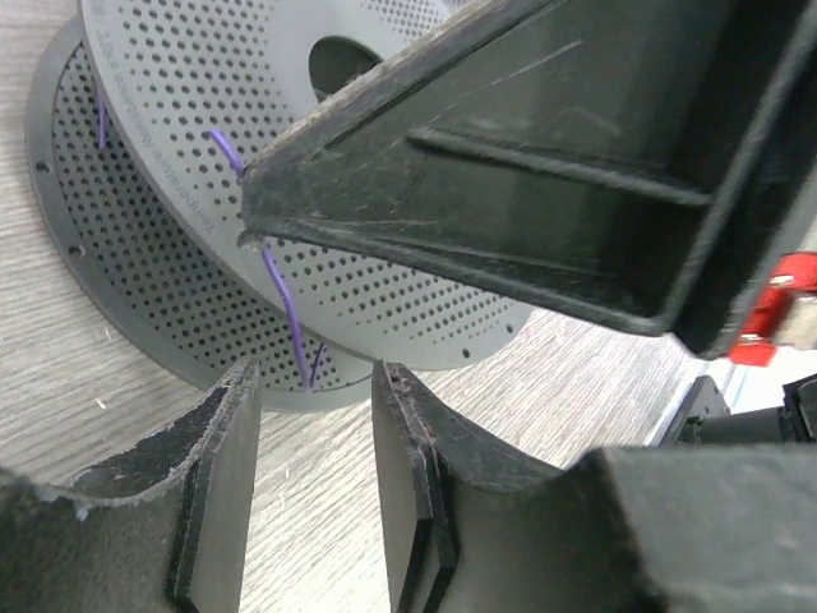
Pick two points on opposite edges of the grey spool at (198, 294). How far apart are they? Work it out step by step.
Actual size ≈ 14.5 cm
Opposite edges: (30, 95), (296, 410)
Apparent size = √((296 - 30)² + (410 - 95)²) = 412 px
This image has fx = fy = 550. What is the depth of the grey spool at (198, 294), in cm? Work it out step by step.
Distance from the camera = focal length × actual size / apparent size = 550 × 14.5 / 412 = 19.4 cm
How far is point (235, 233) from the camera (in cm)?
13.7
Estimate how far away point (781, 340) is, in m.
0.08
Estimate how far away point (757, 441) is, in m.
0.37
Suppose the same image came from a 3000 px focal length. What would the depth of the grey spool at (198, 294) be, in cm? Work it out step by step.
Distance from the camera = focal length × actual size / apparent size = 3000 × 14.5 / 412 = 105.6 cm
